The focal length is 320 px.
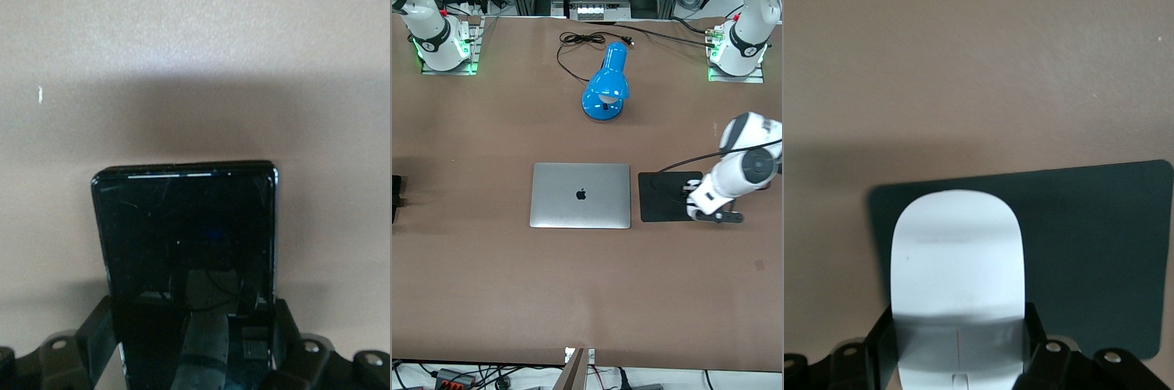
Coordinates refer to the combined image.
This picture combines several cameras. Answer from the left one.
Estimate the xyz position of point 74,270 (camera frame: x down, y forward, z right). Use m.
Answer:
(0.034, 0.146, -0.054)

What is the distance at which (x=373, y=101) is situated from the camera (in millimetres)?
114

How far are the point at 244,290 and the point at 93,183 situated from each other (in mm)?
71

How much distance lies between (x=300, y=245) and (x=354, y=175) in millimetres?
38

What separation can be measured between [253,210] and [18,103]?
97 millimetres

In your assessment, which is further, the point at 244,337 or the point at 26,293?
the point at 26,293

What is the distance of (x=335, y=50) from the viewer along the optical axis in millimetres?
109

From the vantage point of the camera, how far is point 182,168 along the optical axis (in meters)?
0.115

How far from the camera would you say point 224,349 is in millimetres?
132

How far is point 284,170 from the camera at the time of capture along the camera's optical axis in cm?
12.5

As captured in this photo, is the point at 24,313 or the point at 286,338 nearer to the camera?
the point at 286,338

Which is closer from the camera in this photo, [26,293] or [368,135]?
[368,135]

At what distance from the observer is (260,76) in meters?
0.114

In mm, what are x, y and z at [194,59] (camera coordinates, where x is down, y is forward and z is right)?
(-49, 113, 0)

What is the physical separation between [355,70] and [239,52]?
43 mm

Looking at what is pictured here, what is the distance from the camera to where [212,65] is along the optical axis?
113 mm

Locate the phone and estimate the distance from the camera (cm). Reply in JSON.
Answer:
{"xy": [188, 260], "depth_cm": 12.4}

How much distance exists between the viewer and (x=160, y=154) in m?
0.126
